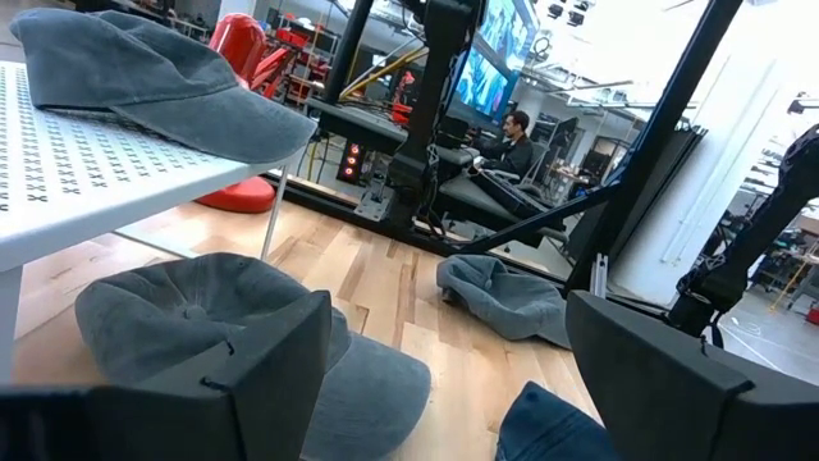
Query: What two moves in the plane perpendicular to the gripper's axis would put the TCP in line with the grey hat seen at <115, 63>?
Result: 0.216 m to the left and 0.069 m up.
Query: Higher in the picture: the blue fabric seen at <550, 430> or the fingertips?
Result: The fingertips.
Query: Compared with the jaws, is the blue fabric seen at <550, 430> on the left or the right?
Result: Right.
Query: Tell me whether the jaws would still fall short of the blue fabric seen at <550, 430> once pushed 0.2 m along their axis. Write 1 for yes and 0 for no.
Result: 0
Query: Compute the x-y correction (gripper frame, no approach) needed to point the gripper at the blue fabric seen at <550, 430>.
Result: 0.096 m to the right and 0.196 m down.
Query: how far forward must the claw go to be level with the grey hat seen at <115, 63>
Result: 0.208 m.
